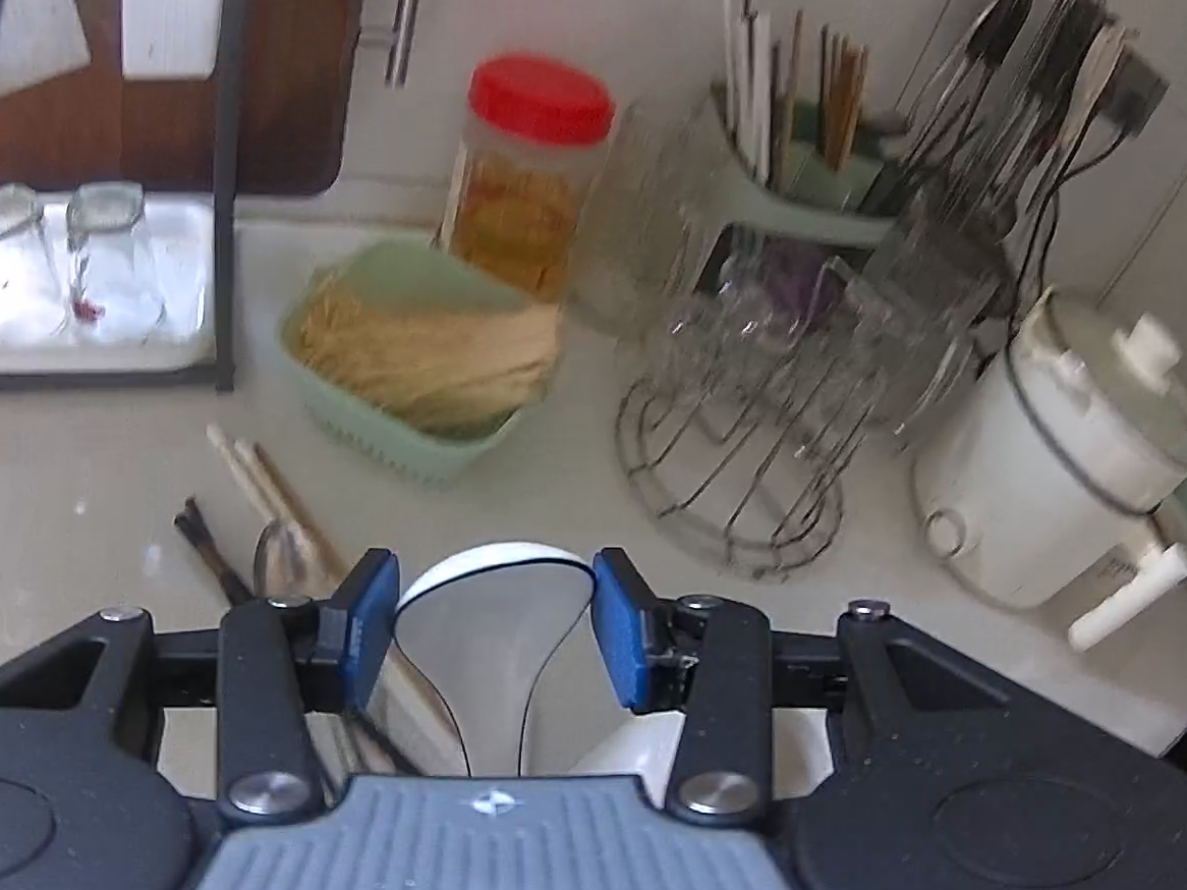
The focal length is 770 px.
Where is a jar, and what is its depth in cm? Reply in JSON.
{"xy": [540, 119], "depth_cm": 43.6}
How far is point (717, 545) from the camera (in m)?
0.449
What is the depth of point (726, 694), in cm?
7.8
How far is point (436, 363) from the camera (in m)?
0.405
